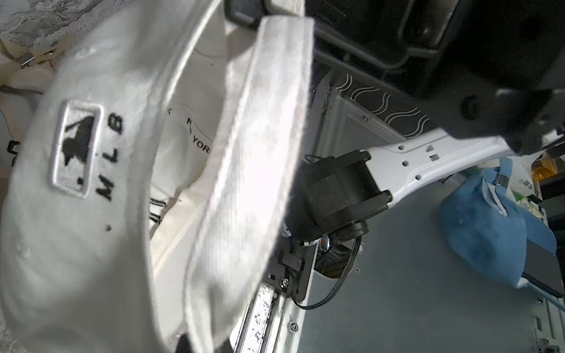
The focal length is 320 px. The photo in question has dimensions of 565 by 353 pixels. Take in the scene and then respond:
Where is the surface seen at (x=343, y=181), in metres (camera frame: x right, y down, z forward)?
(0.060, 0.005, 0.373)

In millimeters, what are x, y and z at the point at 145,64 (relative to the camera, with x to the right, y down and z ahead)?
(-40, -31, 87)

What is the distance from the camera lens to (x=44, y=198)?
0.294 feet

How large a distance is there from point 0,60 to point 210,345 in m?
0.434

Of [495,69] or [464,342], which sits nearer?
[495,69]

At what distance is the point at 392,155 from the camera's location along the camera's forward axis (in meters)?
0.377

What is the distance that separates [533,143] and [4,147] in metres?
0.443

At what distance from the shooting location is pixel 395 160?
14.73 inches

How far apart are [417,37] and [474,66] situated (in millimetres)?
24

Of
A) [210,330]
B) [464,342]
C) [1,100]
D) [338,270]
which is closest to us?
[210,330]

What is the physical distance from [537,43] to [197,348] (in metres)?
0.135

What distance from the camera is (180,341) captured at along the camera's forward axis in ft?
0.282

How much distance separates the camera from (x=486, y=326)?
59.8 centimetres

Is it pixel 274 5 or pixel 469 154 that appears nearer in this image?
pixel 274 5

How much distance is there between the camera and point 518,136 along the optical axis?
0.468ft

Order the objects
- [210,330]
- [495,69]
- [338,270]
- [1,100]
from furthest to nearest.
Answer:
[338,270], [1,100], [495,69], [210,330]

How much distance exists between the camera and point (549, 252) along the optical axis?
0.706m

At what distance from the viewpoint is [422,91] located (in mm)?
138

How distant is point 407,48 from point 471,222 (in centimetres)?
51.6

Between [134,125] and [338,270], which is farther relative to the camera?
[338,270]

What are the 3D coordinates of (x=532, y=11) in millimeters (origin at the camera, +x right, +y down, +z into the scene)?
(76, -49, 122)

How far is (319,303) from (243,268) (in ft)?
1.111

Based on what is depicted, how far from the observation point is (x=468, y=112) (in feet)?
0.456
